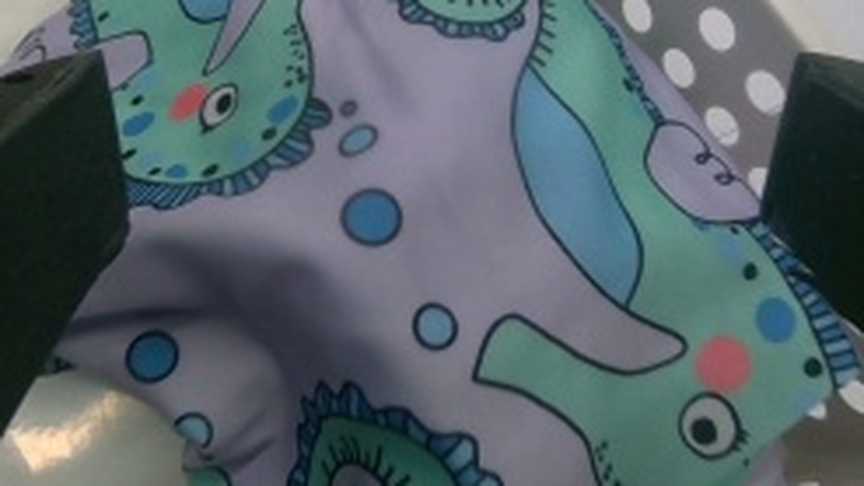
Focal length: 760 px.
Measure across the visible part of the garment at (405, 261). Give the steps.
Physical size ≈ 10.3 cm
Opposite edges: (175, 422), (666, 80)
Size in the image = sqrt((666 - 175)^2 + (422 - 80)^2) = 598 px
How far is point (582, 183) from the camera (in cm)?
11.3
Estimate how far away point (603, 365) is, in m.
0.109
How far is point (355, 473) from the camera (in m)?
0.110
